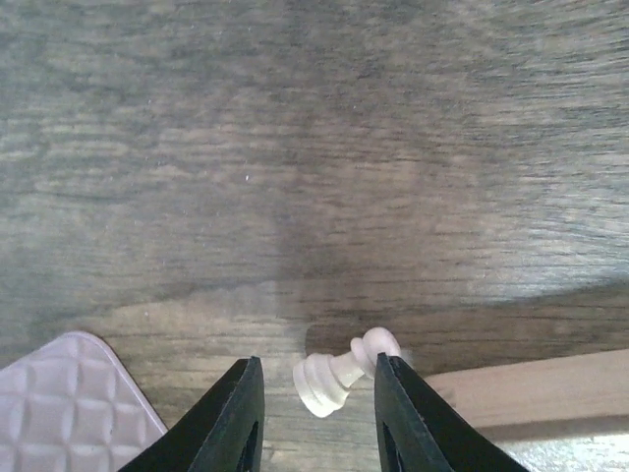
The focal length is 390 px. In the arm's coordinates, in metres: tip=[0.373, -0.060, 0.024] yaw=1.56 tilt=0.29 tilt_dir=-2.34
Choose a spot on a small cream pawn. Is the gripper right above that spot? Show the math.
Small cream pawn: at (324, 378)
Going straight down, the gripper lands at: (329, 355)
Error right in the picture: about -0.001 m
Error up in the picture: about -0.006 m
Picture right, in the arm's axes = (cos(yaw), sin(yaw)) = (cos(1.56), sin(1.56)) = (0.011, 1.000)
Picture up, in the arm's axes = (-sin(yaw), cos(yaw)) = (-1.000, 0.011)
Move = error right * picture right + error up * picture up = -0.001 * (0.011, 1.000) + (-0.006) * (-1.000, 0.011) = (0.006, -0.001) m
Target = tip + move = (0.373, -0.060) + (0.006, -0.001) = (0.379, -0.061) m
Length of the move = sqrt(0.006^2 + (-0.001)^2) = 0.006 m
Lined up (within 0.02 m)? 0.006 < 0.02, so yes
